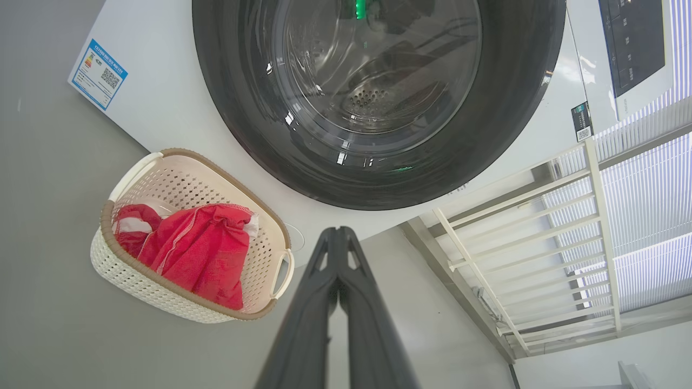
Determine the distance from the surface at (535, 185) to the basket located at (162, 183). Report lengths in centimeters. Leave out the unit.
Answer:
173.3
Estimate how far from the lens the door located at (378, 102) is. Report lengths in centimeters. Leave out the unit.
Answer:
44.9
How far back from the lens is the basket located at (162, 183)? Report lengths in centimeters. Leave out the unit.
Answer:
46.4
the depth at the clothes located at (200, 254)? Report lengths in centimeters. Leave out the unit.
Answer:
39.3
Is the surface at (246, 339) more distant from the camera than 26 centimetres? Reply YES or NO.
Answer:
YES
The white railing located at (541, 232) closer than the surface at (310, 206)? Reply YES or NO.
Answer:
NO
